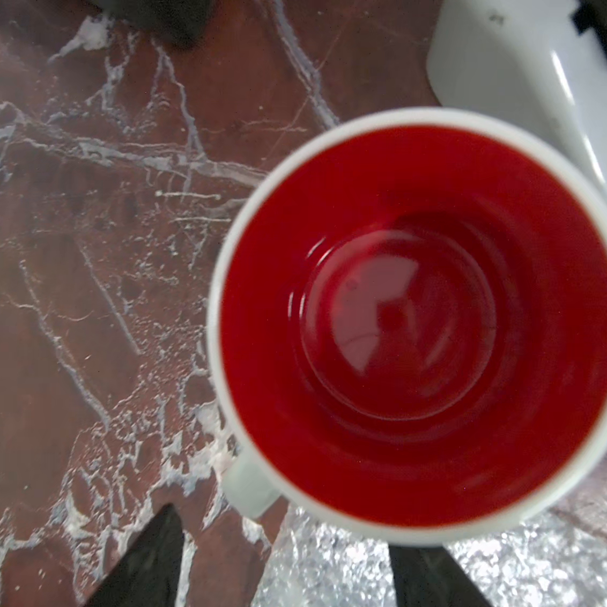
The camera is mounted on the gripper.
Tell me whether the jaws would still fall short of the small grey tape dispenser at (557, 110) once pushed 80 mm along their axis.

No

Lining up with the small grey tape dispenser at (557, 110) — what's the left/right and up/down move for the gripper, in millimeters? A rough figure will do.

Right 77 mm, up 91 mm

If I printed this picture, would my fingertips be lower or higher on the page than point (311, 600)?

Higher

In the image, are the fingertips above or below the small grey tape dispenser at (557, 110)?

Below

